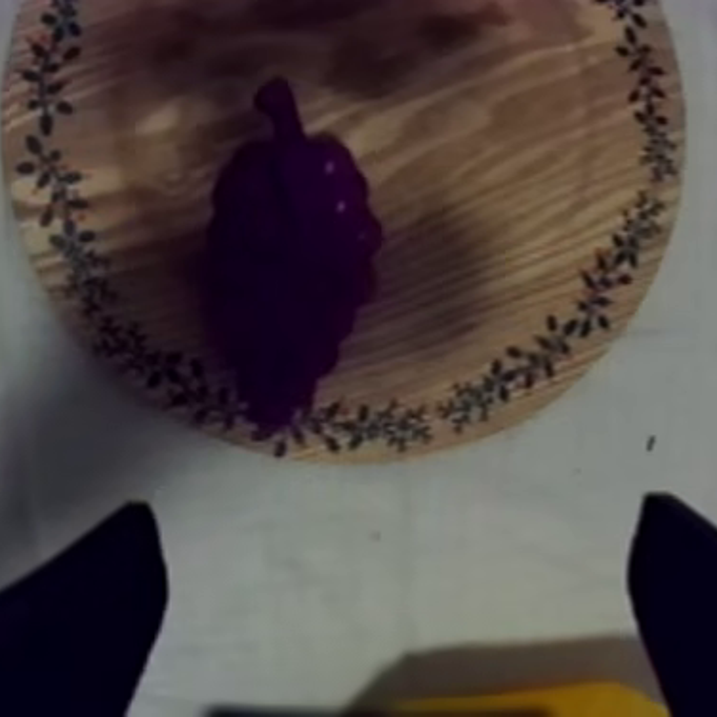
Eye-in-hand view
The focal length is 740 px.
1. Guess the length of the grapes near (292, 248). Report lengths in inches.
approx. 4.4 inches
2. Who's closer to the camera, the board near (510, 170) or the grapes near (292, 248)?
the grapes
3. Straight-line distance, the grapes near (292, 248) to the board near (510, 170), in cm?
approx. 11.1 centimetres
